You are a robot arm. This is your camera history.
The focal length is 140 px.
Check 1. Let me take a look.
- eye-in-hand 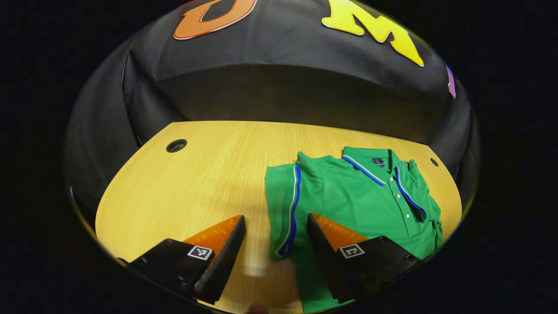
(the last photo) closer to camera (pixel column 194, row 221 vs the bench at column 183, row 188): pixel column 194, row 221
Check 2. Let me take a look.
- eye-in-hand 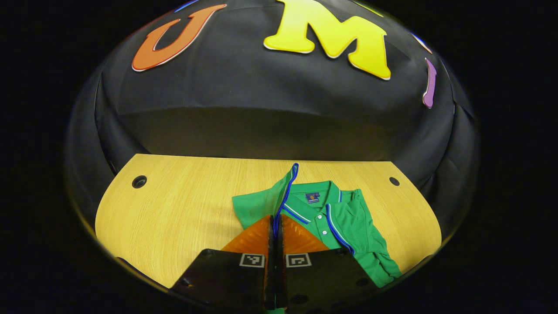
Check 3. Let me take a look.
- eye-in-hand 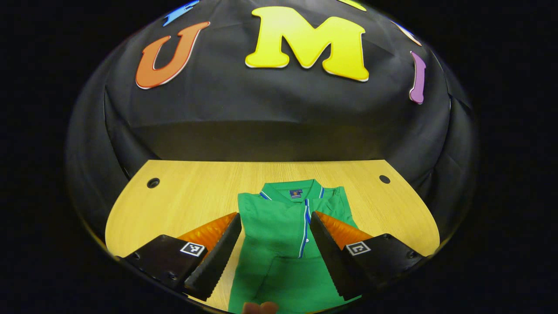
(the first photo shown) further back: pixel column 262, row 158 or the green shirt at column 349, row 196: pixel column 262, row 158
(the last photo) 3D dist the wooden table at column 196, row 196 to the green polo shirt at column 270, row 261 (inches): 10.1
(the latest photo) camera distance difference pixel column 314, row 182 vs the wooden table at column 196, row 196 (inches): 2.5
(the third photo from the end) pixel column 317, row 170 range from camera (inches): 7.9
